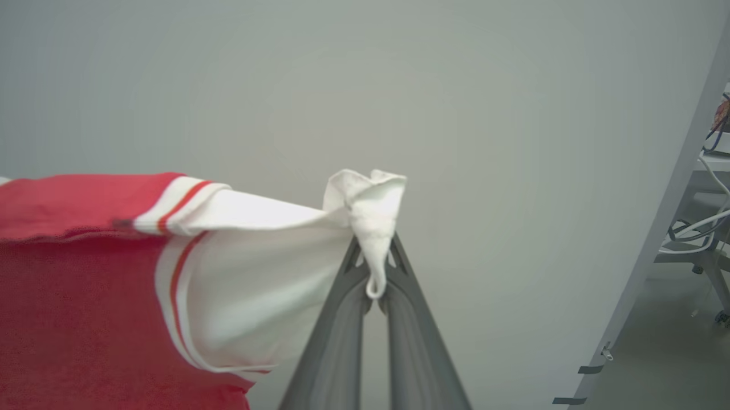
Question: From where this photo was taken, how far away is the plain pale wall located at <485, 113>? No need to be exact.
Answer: approx. 36cm

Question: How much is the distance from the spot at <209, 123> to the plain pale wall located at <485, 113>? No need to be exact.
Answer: approx. 37cm

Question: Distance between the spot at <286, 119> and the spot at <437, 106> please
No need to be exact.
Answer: approx. 20cm

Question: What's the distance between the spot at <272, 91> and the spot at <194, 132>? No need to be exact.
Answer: approx. 13cm

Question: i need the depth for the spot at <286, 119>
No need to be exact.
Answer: approx. 37cm

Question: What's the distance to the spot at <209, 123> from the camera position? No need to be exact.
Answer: approx. 37cm

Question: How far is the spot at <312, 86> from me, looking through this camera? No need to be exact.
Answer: approx. 36cm

